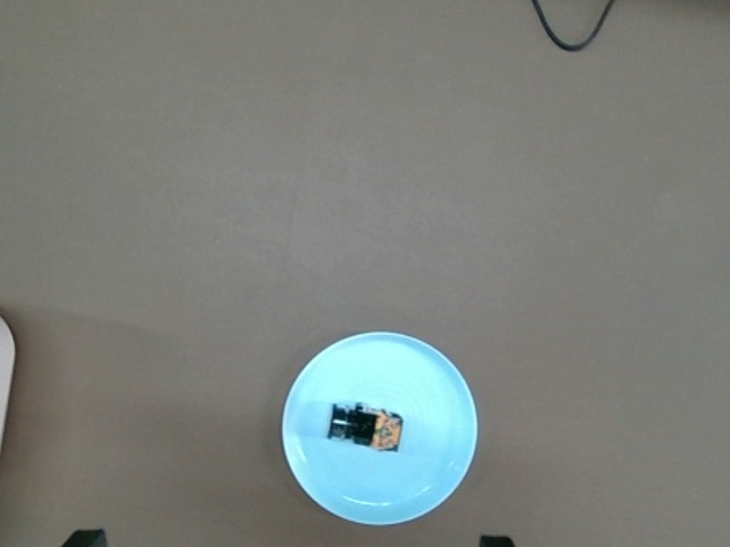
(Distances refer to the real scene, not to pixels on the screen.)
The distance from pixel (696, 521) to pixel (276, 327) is 18.3 in.
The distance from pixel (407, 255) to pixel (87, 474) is 14.9 in.
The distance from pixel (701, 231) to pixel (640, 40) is 7.8 in.
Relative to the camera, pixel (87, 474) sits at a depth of 23.3 in.
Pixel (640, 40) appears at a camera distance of 25.5 in.
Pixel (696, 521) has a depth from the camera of 24.8 in.
